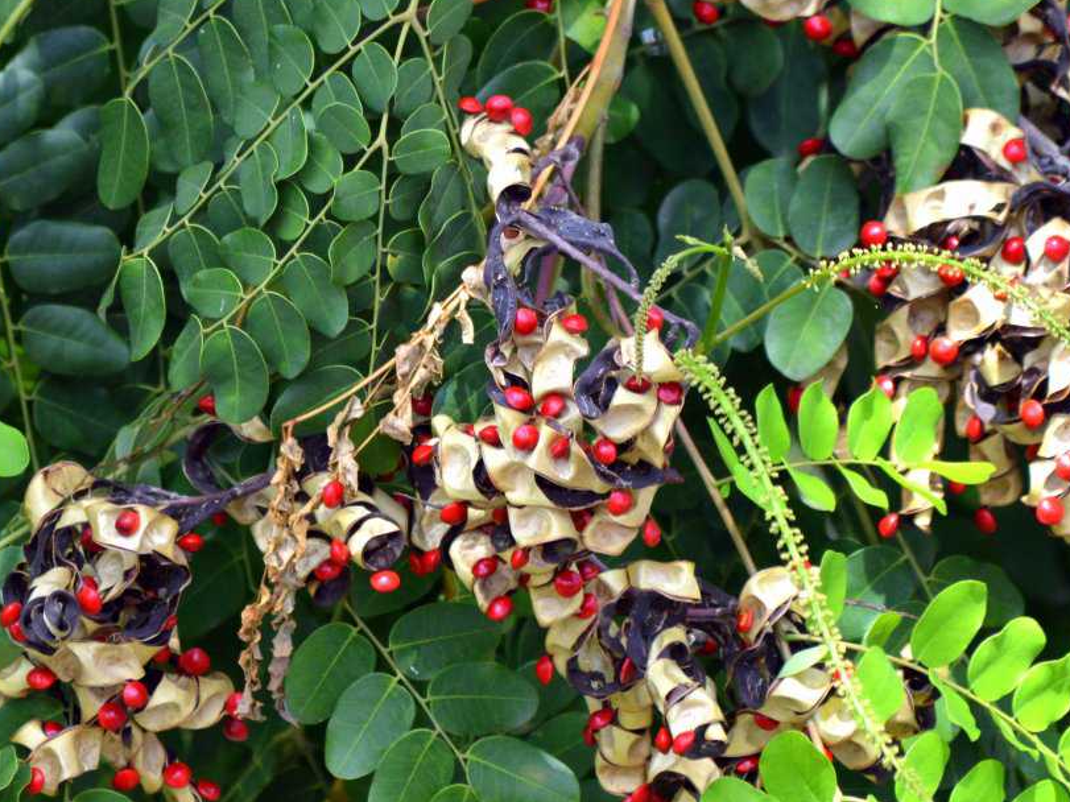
Prompt: Guess the length of the seed pod cluster located at (589, 509).
a: 9 in
b: 19 in
c: 39 in
Response: a

Prompt: For this image, determine the depth of the seed pod cluster located at (589, 509).
a: 18 in
b: 8 in
c: 37 in
d: 4 in
Response: c

